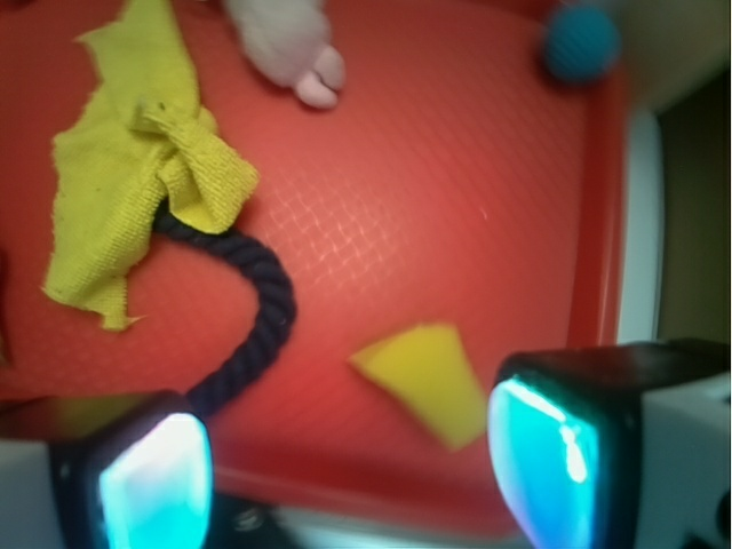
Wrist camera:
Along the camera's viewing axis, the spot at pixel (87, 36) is 18.0 cm out.
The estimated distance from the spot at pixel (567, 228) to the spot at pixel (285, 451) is 18.7 cm.
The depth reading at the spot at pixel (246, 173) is 16.0 cm.
